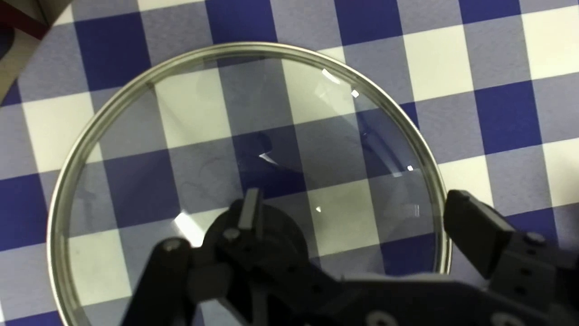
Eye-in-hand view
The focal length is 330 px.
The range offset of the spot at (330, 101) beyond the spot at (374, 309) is 134mm.
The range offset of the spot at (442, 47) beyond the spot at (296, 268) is 121mm.
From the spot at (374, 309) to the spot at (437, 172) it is 151mm.
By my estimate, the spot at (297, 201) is 213mm from the camera.
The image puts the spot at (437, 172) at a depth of 207mm.
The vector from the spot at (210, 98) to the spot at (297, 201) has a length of 85mm.
